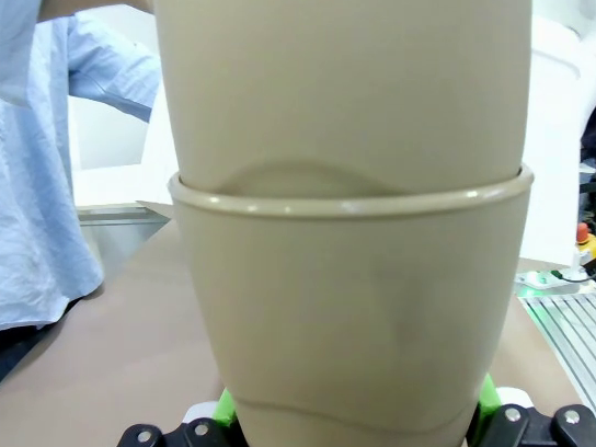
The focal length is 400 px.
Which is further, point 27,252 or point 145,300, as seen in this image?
point 145,300

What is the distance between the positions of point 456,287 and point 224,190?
0.04m

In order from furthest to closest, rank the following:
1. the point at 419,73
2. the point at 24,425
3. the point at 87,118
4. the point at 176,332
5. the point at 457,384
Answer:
1. the point at 87,118
2. the point at 176,332
3. the point at 24,425
4. the point at 457,384
5. the point at 419,73

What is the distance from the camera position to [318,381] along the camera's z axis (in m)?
0.07

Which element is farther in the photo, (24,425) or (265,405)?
(24,425)

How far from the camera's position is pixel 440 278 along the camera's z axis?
6.3cm

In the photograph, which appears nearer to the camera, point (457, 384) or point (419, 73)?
point (419, 73)

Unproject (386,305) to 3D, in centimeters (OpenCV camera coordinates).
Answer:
(1.5, 1.4, 6.4)

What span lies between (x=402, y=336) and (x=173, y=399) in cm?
33.2

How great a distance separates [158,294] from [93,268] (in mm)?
104

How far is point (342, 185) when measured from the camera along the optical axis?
5.9 centimetres

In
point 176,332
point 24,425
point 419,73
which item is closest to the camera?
point 419,73

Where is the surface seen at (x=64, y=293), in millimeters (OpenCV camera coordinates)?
(-318, 90, 469)

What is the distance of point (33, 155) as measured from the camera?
410mm

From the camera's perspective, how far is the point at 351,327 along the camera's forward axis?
67 mm

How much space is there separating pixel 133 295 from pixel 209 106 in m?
0.53

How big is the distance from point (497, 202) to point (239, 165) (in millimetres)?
43

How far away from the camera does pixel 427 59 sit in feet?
0.17

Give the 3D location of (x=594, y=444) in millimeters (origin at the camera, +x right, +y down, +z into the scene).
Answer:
(68, 50, 63)

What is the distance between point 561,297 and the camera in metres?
0.69

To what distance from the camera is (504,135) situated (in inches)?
2.36

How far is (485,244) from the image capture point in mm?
64

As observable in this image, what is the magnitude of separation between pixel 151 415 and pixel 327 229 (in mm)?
333
